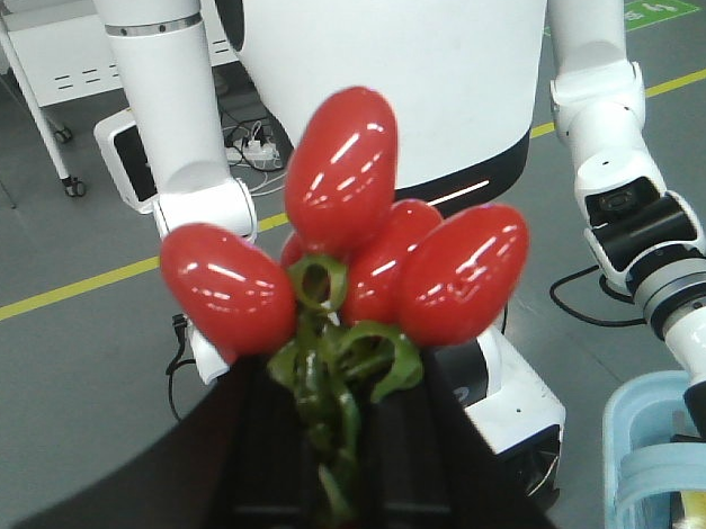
When you look at this photo, can you tell me which of the two, pixel <675, 139> or pixel <680, 299>, is positioned farther away from the camera that took it? -> pixel <675, 139>
What is the range offset of pixel <557, 365> behind pixel <705, 447>? -> 102.0 cm
Please determine how far apart pixel <680, 299> and pixel <61, 222> are. -> 207.7 cm
Is pixel <240, 270> set back farther from the camera than pixel <267, 82>? -> nope
